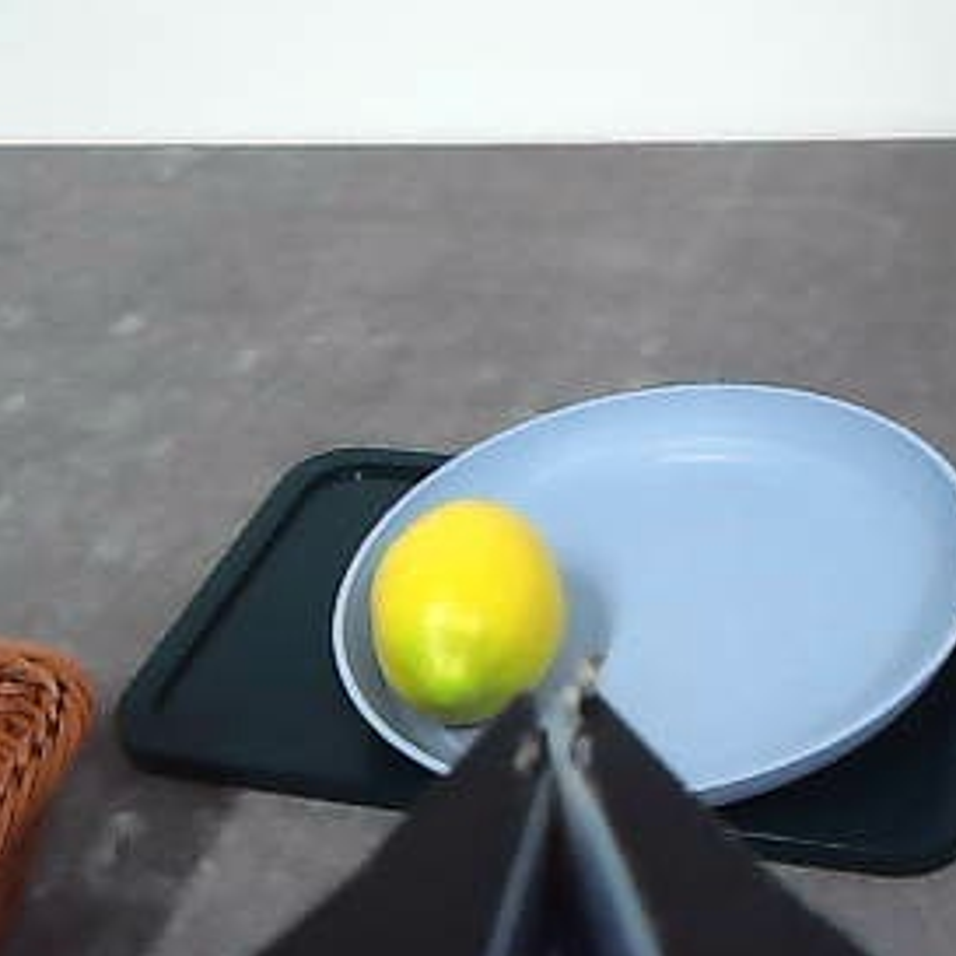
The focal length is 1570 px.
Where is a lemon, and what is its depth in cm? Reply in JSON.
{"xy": [470, 600], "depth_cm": 43.9}
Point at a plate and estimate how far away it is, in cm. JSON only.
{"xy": [775, 555], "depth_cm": 50.4}
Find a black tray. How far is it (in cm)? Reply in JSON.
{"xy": [236, 698], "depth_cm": 49.5}
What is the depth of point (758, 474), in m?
0.53
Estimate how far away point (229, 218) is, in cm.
80.8
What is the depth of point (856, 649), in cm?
46.0
